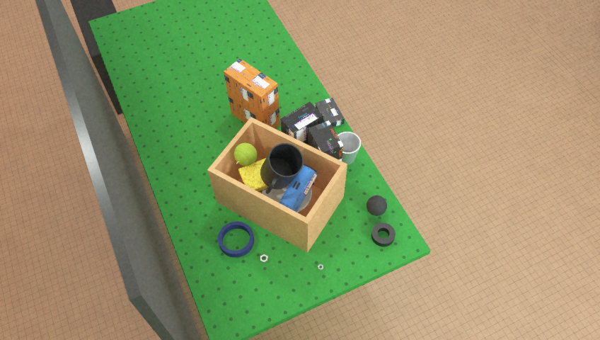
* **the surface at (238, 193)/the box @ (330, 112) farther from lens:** box @ (330, 112)
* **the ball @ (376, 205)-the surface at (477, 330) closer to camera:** ball @ (376, 205)
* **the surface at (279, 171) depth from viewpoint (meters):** 1.5
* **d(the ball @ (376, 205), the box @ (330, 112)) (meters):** 0.4
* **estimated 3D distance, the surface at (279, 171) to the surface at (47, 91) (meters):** 1.7
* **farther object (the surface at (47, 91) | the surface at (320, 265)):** surface at (47, 91)
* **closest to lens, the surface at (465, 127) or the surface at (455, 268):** surface at (455, 268)
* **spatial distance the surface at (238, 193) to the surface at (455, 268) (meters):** 1.1
